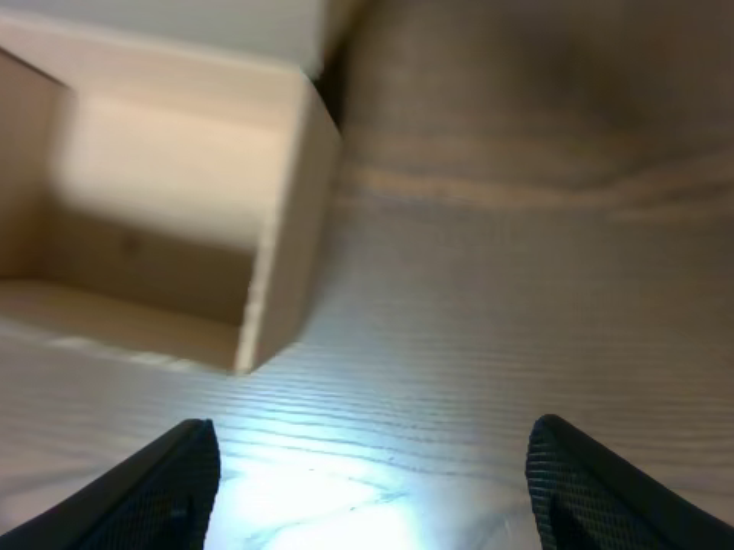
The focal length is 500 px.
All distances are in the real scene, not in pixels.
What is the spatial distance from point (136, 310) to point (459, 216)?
21.0 cm

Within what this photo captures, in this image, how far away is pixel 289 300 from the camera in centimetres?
27.7

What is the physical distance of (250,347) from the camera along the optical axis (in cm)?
22.1

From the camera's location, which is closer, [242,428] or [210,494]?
[210,494]

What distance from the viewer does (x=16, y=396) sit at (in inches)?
13.33

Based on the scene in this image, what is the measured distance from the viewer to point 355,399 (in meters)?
0.32

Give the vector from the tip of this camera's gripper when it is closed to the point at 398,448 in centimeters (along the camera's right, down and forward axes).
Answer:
(2.0, 7.6, 22.0)

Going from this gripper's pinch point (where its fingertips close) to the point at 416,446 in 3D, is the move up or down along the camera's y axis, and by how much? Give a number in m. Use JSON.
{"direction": "down", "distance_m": 0.074}

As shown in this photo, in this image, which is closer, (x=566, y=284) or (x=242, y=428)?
(x=566, y=284)

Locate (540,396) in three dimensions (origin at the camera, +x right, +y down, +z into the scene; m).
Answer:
(0.107, 0.075, 0.306)

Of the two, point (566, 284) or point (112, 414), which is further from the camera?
point (112, 414)

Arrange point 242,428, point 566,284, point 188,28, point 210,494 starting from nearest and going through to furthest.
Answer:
point 210,494 → point 188,28 → point 566,284 → point 242,428

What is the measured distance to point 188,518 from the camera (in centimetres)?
8.5

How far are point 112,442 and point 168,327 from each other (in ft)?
0.36

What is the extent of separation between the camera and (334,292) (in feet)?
1.04

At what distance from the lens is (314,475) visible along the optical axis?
0.32 meters

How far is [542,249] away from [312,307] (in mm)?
148

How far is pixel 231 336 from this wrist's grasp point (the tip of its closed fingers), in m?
0.21

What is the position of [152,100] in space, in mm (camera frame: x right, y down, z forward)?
(-136, -111, 313)

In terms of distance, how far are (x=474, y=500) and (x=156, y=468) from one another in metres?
0.28

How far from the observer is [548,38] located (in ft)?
0.99

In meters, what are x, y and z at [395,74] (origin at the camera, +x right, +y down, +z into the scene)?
(0.018, -0.126, 0.310)

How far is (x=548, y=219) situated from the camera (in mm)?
303

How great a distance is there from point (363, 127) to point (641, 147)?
0.17 meters

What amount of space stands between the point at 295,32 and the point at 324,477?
26.0cm

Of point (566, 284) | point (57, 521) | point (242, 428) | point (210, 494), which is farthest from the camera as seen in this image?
point (242, 428)

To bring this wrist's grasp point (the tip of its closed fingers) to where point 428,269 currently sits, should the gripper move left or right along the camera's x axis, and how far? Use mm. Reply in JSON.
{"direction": "right", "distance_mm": 39}
